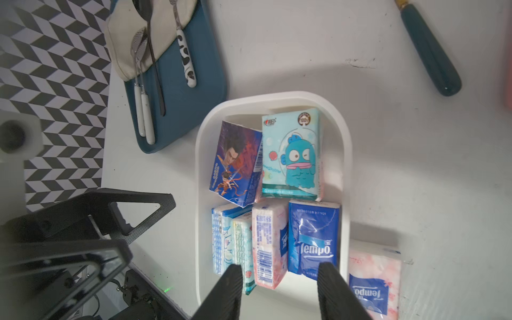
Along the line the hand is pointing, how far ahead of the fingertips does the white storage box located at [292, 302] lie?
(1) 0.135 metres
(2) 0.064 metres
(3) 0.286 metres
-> (2)
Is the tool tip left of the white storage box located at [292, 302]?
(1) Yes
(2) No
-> (1)
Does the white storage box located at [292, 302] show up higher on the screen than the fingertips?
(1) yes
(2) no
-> (2)
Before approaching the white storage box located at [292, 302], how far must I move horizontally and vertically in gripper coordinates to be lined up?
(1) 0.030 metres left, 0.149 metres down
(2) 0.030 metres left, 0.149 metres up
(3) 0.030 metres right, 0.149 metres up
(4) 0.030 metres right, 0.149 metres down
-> (4)
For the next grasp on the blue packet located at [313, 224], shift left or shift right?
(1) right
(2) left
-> (1)
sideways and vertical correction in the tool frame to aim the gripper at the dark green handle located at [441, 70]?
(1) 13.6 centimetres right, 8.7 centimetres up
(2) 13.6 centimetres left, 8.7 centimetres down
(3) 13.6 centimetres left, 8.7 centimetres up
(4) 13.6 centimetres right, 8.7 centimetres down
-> (1)
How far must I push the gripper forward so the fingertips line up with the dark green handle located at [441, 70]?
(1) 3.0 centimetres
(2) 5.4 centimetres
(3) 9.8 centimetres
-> (3)
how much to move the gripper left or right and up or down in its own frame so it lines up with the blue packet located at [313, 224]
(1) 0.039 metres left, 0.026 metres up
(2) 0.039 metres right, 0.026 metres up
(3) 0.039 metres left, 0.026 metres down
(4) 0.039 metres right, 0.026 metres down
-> (4)
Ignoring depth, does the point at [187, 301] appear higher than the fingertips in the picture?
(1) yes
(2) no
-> (2)
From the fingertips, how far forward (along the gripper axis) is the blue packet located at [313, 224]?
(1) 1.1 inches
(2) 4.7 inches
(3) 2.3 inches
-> (3)
